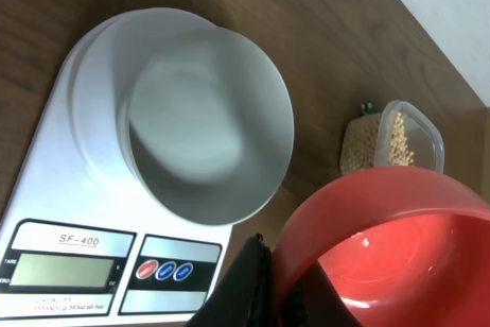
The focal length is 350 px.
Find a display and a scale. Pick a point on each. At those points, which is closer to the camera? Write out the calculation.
Display: pixel (44, 269), depth ≈ 19.6 cm
Scale: pixel (100, 261), depth ≈ 21.6 cm
Comparison: 19.6 < 21.6
Closer to the camera: display
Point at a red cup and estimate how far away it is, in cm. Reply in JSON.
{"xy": [432, 263], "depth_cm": 10.1}
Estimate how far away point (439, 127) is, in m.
0.661
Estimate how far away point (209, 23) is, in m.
0.257
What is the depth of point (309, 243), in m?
0.071
